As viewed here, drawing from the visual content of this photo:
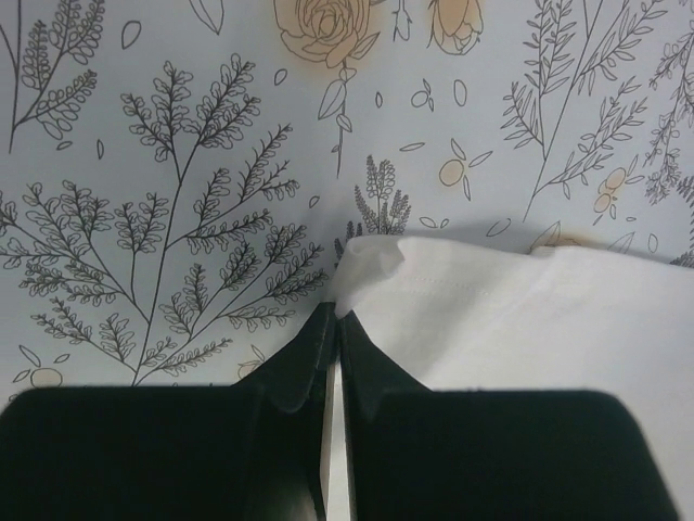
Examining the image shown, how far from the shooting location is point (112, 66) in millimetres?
101

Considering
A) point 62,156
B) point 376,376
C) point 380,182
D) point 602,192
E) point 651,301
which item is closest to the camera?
point 376,376

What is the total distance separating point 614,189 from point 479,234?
0.206ft

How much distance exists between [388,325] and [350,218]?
0.150 feet

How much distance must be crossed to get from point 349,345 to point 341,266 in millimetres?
48

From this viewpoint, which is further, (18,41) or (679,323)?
(679,323)

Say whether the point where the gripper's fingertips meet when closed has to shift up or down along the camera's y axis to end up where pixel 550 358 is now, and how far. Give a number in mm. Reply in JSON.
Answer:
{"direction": "down", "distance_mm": 27}

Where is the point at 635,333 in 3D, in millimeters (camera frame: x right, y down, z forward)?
(154, 36, 218)

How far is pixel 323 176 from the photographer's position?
0.131 meters

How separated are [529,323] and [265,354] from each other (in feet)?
0.380

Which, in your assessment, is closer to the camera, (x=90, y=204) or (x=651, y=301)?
(x=90, y=204)

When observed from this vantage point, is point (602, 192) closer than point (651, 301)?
Yes

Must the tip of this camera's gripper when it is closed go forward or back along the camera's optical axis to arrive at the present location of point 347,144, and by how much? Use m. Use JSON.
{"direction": "back", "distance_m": 0.021}

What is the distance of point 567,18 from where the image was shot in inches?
5.16

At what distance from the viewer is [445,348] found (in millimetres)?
175

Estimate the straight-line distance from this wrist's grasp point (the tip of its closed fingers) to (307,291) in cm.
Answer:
1.3

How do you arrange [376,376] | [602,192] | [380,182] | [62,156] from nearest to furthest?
[376,376] < [62,156] < [380,182] < [602,192]

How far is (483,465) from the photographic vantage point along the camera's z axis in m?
0.030

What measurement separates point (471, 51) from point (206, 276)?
0.106m

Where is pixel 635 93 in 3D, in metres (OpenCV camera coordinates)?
(0.108, -0.062, 0.152)

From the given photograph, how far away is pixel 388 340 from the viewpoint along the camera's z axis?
16.4cm

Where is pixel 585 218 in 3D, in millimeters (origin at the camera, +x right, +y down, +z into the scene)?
(101, -19, 174)

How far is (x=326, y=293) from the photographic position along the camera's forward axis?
0.151m

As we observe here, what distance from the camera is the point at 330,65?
0.382ft

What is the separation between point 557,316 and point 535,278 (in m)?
0.031

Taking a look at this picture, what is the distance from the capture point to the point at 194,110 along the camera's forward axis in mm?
111

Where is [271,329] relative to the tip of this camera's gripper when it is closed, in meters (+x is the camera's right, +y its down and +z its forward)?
(-0.022, 0.005, 0.002)
